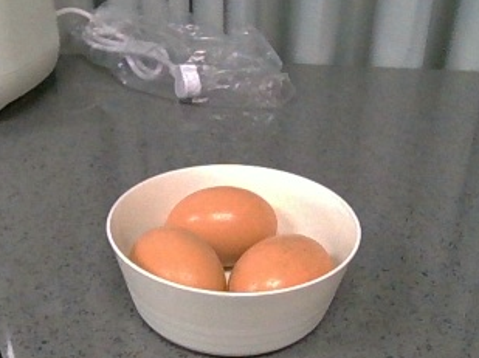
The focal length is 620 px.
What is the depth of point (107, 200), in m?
0.406
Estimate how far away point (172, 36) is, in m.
0.600
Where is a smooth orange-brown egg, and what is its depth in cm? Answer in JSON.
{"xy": [279, 262], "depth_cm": 26.6}
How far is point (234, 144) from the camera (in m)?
0.488
